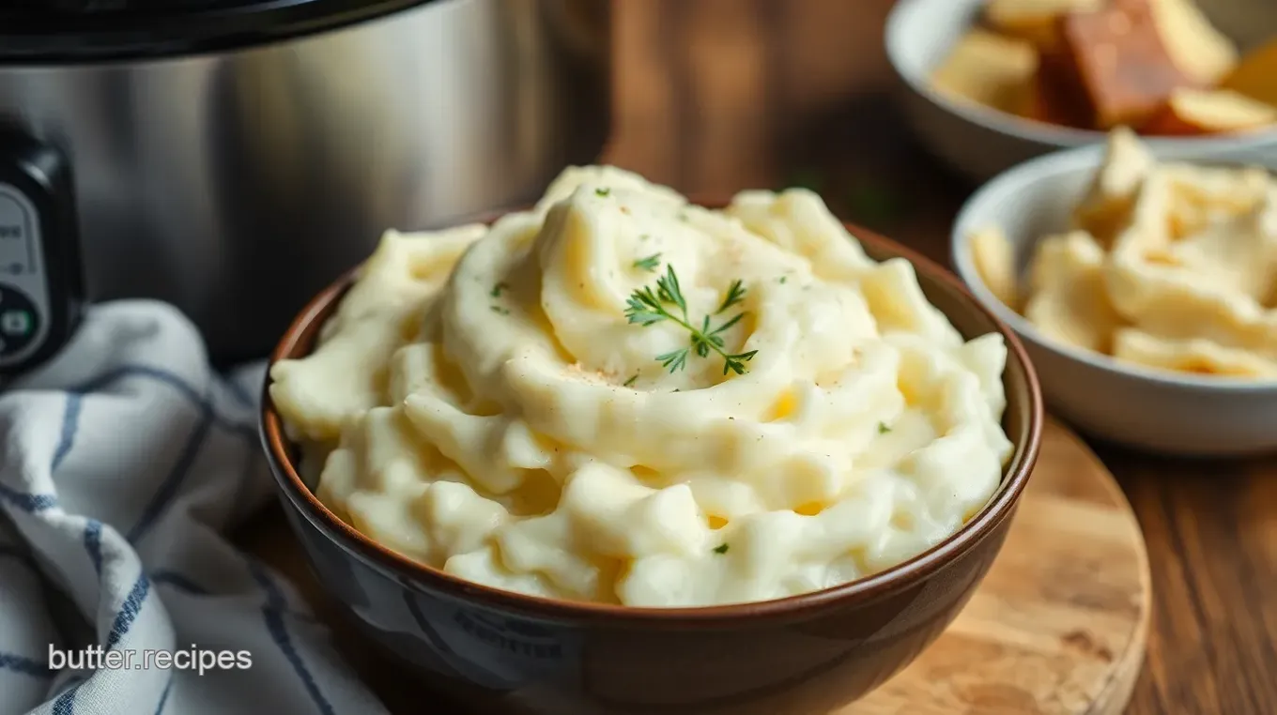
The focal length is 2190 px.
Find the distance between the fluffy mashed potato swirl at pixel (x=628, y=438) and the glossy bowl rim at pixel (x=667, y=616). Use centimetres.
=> roughly 4 centimeters
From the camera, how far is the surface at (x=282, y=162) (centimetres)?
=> Maybe 56 centimeters.
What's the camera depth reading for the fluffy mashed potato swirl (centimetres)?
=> That's 45 centimeters.
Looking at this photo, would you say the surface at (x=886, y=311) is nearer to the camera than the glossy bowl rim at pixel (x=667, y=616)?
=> No.
